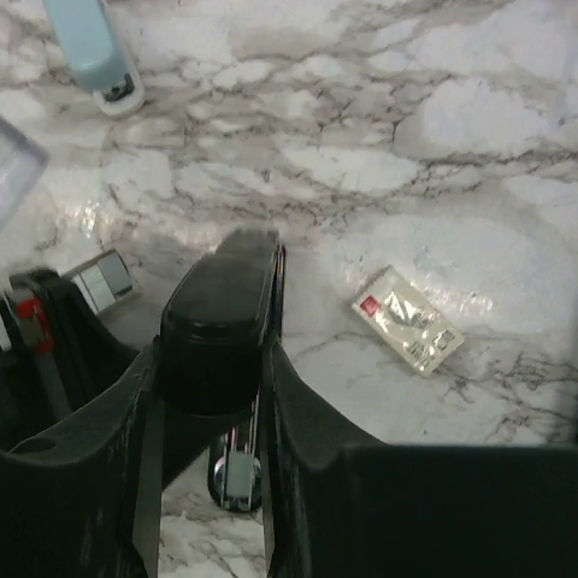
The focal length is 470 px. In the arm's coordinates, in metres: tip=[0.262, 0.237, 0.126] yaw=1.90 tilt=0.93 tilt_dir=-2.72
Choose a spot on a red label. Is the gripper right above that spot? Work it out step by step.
Red label: at (370, 306)
Where the gripper would land: (213, 354)
Error right in the picture ~ 0.065 m
Error up in the picture ~ 0.017 m
Picture right, in the arm's axes = (cos(yaw), sin(yaw)) = (cos(1.90), sin(1.90)) = (-0.323, 0.946)
Picture up, in the arm's axes = (-sin(yaw), cos(yaw)) = (-0.946, -0.323)
Move = error right * picture right + error up * picture up = 0.065 * (-0.323, 0.946) + 0.017 * (-0.946, -0.323) = (-0.037, 0.056) m
Target = tip + move = (0.262, 0.237) + (-0.037, 0.056) = (0.225, 0.293) m
Length of the move = sqrt((-0.037)**2 + 0.056**2) = 0.067 m
Lined up (within 0.02 m)? 0.067 >= 0.02, so no
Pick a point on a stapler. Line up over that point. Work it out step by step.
Stapler: at (102, 69)
Where the gripper would land: (213, 354)
Error right in the picture ~ -0.067 m
Error up in the picture ~ 0.137 m
Picture right, in the arm's axes = (cos(yaw), sin(yaw)) = (cos(1.90), sin(1.90)) = (-0.323, 0.946)
Picture up, in the arm's axes = (-sin(yaw), cos(yaw)) = (-0.946, -0.323)
Move = error right * picture right + error up * picture up = -0.067 * (-0.323, 0.946) + 0.137 * (-0.946, -0.323) = (-0.108, -0.108) m
Target = tip + move = (0.262, 0.237) + (-0.108, -0.108) = (0.154, 0.129) m
Length of the move = sqrt((-0.108)**2 + (-0.108)**2) = 0.153 m
Lined up before the move (within 0.02 m)? 0.153 >= 0.02, so no
